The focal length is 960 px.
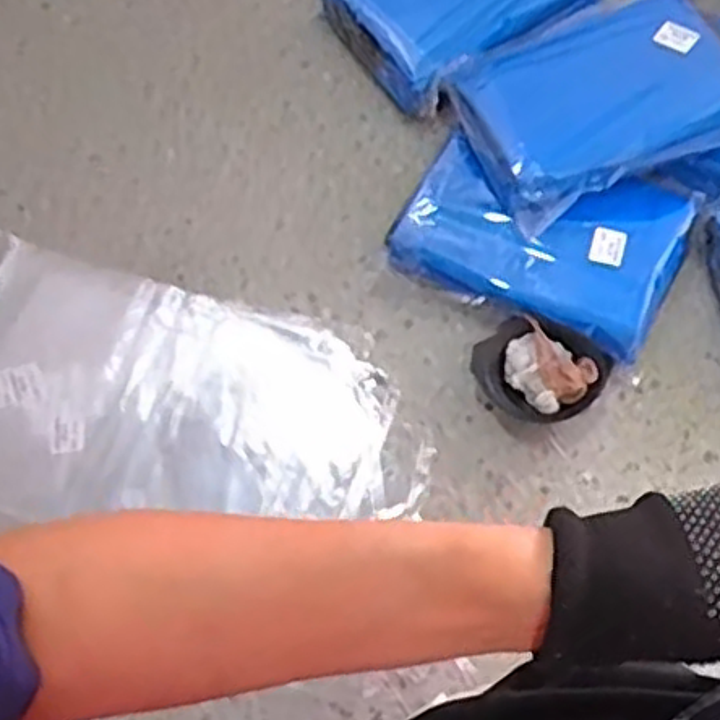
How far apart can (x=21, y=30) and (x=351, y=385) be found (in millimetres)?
588

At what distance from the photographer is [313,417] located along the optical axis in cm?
93.5

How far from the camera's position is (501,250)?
931mm

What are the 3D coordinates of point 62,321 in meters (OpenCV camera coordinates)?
(-0.284, -0.036, 0.981)

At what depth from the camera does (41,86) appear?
113.6 centimetres

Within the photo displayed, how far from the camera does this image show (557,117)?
0.935 m

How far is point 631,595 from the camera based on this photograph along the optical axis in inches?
11.11

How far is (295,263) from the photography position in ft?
3.306

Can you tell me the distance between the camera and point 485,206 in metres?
0.951

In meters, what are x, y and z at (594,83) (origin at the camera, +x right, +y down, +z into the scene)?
(0.233, -0.275, 0.944)

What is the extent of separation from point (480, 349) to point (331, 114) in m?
0.338

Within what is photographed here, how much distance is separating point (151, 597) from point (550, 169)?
67.8 centimetres

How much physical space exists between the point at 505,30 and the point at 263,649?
840 millimetres

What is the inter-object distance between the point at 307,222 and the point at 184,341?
0.178 meters

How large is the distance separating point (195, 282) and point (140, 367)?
0.108 meters

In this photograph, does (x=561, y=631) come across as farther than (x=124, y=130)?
No

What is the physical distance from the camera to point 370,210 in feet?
3.366

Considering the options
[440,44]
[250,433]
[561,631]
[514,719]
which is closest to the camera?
[561,631]

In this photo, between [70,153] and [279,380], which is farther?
[70,153]

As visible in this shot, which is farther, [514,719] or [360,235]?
[360,235]

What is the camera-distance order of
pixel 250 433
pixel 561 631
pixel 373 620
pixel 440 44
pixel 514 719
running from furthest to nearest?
pixel 440 44
pixel 250 433
pixel 514 719
pixel 373 620
pixel 561 631

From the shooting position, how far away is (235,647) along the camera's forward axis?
342 mm

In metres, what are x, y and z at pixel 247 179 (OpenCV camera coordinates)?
(-0.116, -0.191, 1.056)
